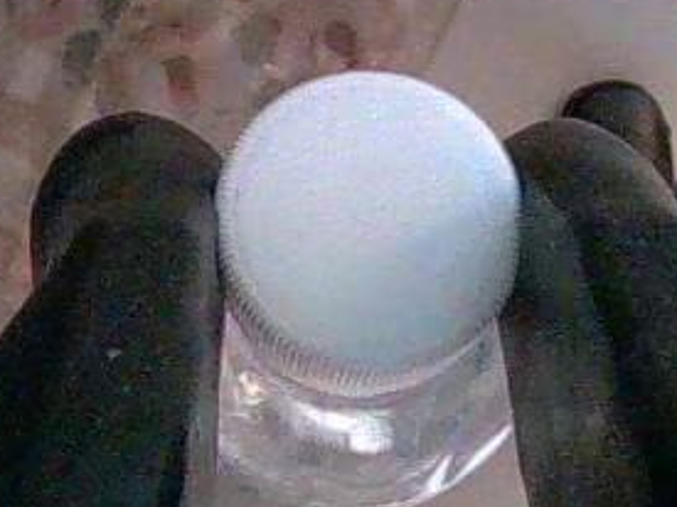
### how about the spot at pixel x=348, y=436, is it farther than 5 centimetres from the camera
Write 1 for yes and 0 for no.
1

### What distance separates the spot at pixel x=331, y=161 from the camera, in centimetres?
Estimated at 9.0 centimetres.

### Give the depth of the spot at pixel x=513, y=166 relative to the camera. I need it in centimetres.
Its depth is about 9.4 centimetres.

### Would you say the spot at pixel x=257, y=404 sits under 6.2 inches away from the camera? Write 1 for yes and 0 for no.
1

